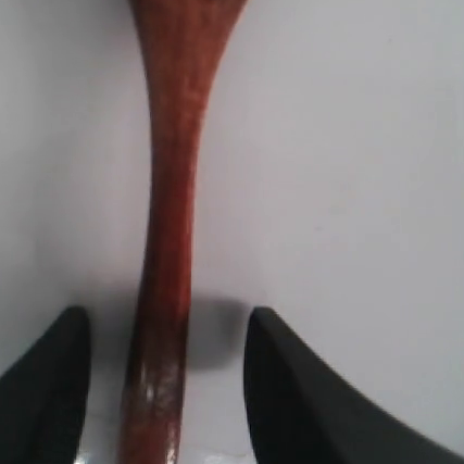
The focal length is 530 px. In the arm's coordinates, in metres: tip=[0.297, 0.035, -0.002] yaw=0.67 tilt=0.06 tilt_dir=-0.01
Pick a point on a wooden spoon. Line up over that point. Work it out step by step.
Wooden spoon: pixel (185, 11)
Spot straight below the gripper: (169, 352)
Offset right in the picture ≈ 0.001 m
Offset up in the picture ≈ 0.072 m
Picture right, in the arm's axes = (cos(yaw), sin(yaw)) = (cos(0.67), sin(0.67)) = (0.784, 0.621)
Picture up, in the arm's axes = (-sin(yaw), cos(yaw)) = (-0.621, 0.784)
Move = offset right × picture right + offset up × picture up = 0.001 × (0.784, 0.621) + 0.072 × (-0.621, 0.784) = (-0.044, 0.057) m
New position = tip + move = (0.297, 0.035) + (-0.044, 0.057) = (0.253, 0.092) m
Distance to move = √((-0.044)² + 0.057²) = 0.072 m
Already lined up (within 0.02 m)? 0.072 ≥ 0.02, so no
